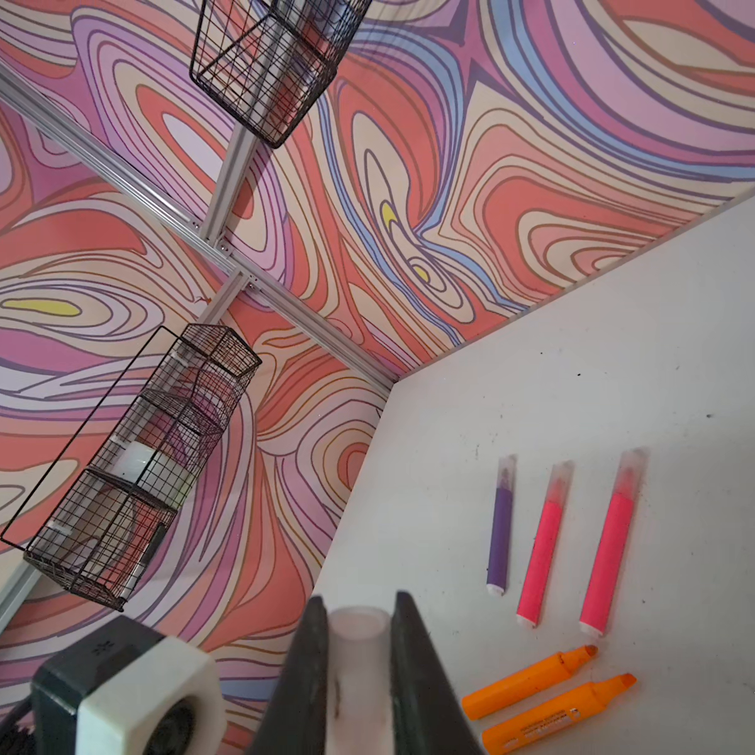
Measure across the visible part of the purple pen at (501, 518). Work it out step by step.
True span: about 13.4 cm
Endpoints: (495, 592), (507, 457)
Span in the image = sqrt((507 - 495)^2 + (592 - 457)^2) = 136 px
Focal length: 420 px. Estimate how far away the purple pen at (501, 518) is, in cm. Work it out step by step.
Depth = focal length * true span / span in the image = 420 * 13.4 / 136 = 41.4 cm
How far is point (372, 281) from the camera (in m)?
0.749
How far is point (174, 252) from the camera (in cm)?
79.6
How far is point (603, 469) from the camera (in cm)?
36.3
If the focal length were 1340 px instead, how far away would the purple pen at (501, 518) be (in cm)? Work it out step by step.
Depth = focal length * true span / span in the image = 1340 * 13.4 / 136 = 132.0 cm
